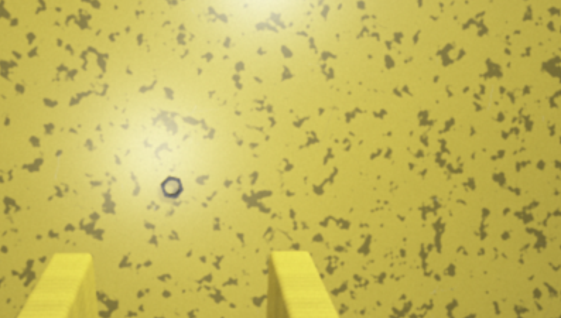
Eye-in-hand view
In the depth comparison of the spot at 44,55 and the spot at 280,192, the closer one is the spot at 44,55.
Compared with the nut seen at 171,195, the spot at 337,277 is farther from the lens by 31mm.
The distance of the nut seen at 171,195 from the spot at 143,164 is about 20mm.
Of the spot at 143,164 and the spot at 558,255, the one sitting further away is the spot at 558,255.
